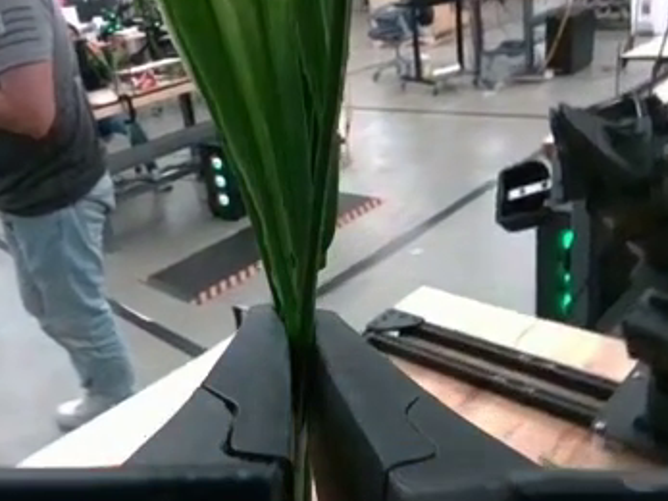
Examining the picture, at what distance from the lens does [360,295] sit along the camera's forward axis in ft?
9.25

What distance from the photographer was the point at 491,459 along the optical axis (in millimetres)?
64

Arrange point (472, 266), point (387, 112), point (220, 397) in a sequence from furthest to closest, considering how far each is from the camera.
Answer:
point (387, 112) → point (472, 266) → point (220, 397)

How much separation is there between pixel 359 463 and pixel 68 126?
146.5 centimetres

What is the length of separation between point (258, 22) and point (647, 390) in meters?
0.70

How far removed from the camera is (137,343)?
2596 millimetres

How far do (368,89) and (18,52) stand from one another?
5133mm

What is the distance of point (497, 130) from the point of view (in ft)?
15.81

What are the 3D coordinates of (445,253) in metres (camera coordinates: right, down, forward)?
(0.520, 0.012, 3.102)

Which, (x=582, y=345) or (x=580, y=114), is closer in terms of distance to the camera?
(x=580, y=114)

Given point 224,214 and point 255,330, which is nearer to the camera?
point 255,330

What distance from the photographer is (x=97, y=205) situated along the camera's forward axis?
153.2cm

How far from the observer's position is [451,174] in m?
4.06

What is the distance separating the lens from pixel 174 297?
9.631ft

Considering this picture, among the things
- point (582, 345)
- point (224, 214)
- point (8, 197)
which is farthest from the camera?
point (224, 214)

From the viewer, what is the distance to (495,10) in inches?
236.00

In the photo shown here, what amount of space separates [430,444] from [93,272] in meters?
1.65

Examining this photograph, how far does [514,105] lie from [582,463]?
16.748ft

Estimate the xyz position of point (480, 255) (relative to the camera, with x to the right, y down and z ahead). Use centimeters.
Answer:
(66.7, 2.0, 304.1)

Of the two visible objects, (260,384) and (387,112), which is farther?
(387,112)

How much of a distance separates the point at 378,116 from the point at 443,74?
935 millimetres

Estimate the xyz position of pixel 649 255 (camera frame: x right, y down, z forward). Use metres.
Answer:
(0.267, 0.004, 0.578)

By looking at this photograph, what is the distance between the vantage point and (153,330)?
8.810ft
